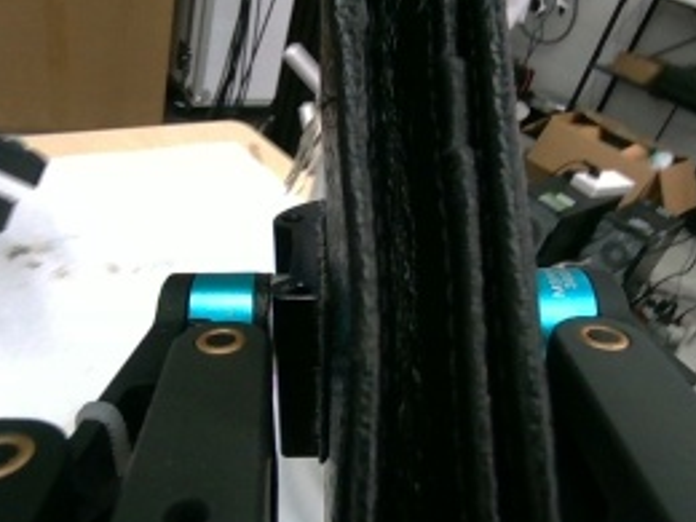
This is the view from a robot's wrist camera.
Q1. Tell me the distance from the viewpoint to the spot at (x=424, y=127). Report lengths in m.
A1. Around 0.070 metres.

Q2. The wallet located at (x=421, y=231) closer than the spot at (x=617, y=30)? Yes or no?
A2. Yes.

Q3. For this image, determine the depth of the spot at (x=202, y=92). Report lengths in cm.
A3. Around 246.9 centimetres.

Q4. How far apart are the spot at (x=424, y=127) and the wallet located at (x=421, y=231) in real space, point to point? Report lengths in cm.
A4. Around 1.2 centimetres.

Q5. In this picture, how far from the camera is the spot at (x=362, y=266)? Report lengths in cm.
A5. Around 6.6 centimetres.

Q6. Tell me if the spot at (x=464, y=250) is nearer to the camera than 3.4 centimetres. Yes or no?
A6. No.

